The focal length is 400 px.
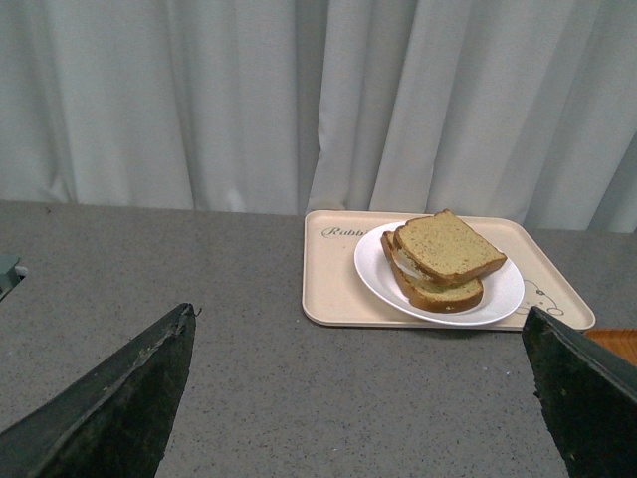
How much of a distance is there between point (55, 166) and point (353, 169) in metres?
0.50

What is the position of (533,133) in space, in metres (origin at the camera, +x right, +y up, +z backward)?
(0.338, 0.174, -0.618)

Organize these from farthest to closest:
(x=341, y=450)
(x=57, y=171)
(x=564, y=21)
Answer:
(x=57, y=171)
(x=564, y=21)
(x=341, y=450)

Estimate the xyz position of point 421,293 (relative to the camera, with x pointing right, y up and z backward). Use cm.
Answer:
(12.8, -6.0, -49.4)

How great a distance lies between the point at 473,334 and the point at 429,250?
0.11 metres

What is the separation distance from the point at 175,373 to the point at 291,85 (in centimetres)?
54.8

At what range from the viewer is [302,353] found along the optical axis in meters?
0.44

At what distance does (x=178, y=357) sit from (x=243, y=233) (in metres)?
0.56

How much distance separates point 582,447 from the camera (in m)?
0.08

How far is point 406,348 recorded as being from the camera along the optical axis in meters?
0.45

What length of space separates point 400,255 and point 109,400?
471 mm

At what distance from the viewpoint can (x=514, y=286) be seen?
0.51 m

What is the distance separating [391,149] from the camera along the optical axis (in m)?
0.61

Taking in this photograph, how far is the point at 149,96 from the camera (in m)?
0.58

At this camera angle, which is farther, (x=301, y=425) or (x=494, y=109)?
(x=494, y=109)

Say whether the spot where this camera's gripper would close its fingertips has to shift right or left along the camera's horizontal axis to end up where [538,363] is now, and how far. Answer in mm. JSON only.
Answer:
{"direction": "right", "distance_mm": 41}

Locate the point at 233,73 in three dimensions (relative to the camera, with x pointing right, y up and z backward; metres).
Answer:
(-0.121, 0.245, -0.565)

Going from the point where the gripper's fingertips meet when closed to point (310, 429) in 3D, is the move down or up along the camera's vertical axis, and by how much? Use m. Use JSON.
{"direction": "down", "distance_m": 0.150}

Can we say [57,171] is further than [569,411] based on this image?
Yes

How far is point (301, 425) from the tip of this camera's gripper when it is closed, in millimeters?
301

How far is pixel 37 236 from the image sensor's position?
0.60 metres

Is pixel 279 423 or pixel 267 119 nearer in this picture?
pixel 279 423

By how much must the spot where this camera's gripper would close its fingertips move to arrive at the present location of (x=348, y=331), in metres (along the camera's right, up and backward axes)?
(0.026, -0.084, -0.370)

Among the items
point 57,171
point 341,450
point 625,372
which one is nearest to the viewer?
point 625,372

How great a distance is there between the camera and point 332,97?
56.6cm

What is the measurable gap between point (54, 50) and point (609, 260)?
0.91 meters

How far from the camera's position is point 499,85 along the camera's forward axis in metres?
0.57
